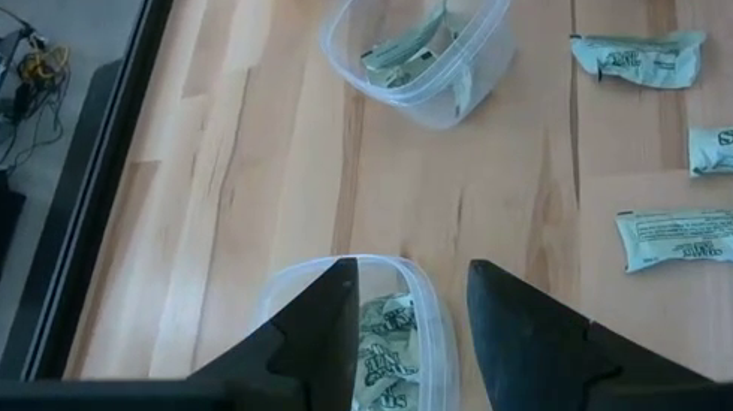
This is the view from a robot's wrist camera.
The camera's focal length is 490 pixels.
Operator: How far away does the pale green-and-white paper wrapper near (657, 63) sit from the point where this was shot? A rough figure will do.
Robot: About 0.21 meters.
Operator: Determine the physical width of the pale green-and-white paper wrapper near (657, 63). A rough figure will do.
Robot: About 0.02 meters.
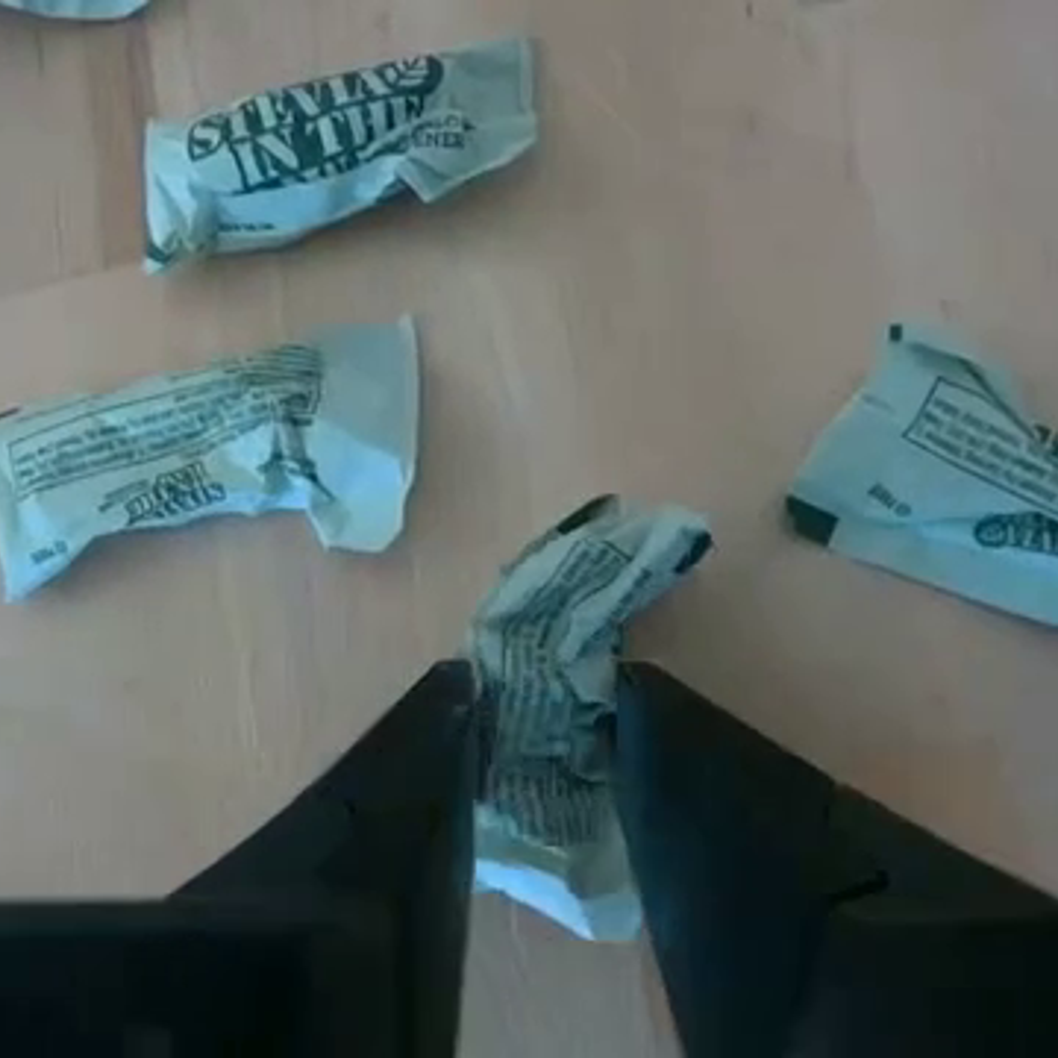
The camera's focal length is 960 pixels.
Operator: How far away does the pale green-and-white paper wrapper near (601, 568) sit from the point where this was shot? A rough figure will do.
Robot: About 0.10 meters.
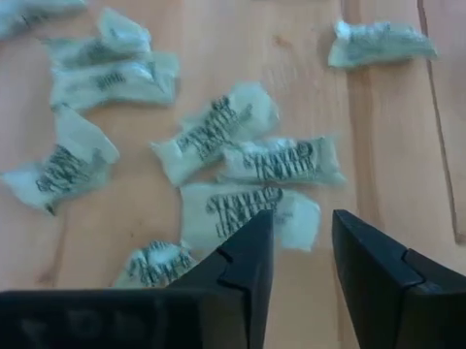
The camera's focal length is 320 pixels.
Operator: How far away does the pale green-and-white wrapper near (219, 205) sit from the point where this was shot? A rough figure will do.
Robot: About 0.14 meters.
